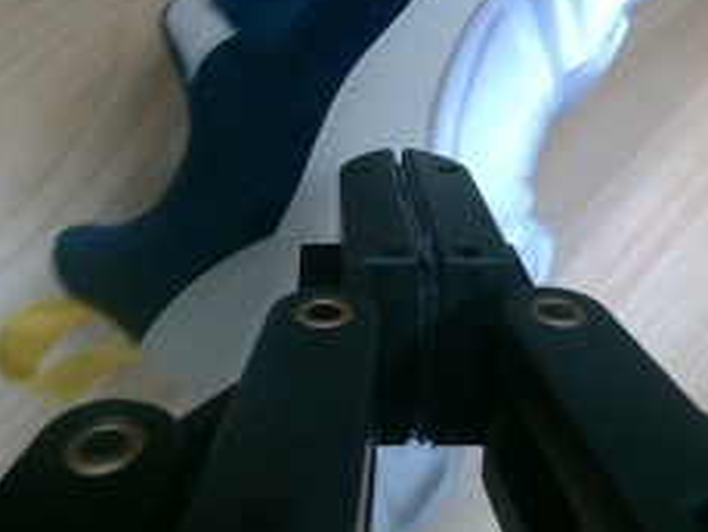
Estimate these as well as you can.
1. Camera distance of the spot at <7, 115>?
Maybe 7.9 inches.
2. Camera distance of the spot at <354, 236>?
Maybe 3.6 inches.
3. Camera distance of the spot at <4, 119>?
Maybe 7.9 inches.
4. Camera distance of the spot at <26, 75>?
Maybe 7.9 inches.
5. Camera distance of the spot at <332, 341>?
Maybe 2.9 inches.
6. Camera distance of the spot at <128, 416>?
Maybe 2.6 inches.
